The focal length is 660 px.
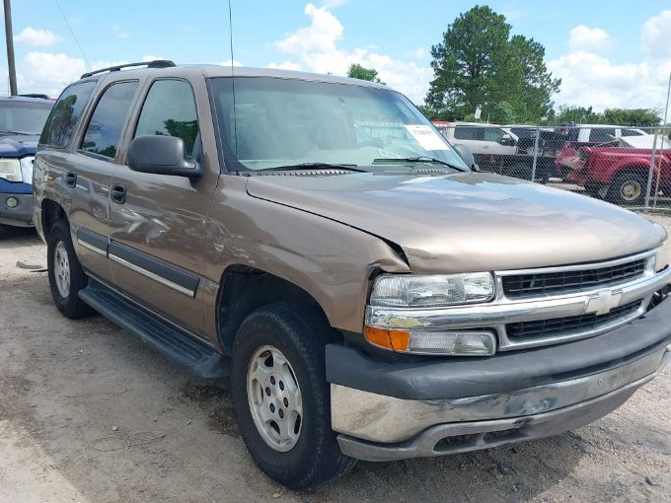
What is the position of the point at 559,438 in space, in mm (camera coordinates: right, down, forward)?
(1237, 1037, 3673)

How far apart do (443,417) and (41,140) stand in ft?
16.0

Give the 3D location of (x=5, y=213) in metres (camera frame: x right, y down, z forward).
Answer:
(-4.33, -0.50, 8.47)

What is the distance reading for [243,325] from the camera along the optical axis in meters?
3.10

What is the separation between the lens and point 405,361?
2.47m

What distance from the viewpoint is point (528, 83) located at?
248ft

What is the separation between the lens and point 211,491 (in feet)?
9.96

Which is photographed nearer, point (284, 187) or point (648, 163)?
point (284, 187)

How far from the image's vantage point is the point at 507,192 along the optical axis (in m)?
3.32

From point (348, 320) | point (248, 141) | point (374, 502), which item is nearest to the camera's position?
point (348, 320)

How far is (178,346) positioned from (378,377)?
1.76 m

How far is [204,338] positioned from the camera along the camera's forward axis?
3.60 meters

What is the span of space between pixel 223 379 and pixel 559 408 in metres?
2.49

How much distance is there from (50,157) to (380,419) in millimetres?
4203

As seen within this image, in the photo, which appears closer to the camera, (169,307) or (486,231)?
(486,231)

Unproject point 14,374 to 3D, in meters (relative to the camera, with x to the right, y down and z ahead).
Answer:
(-2.21, 0.84, 4.40)

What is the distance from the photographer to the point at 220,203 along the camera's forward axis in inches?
129

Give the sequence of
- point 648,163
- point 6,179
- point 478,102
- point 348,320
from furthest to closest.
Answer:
point 478,102
point 648,163
point 6,179
point 348,320

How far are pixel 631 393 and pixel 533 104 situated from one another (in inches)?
2962

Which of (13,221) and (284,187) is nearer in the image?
(284,187)

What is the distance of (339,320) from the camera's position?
2.56m

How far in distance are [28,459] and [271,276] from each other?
160 centimetres

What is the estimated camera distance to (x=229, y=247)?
10.5 ft
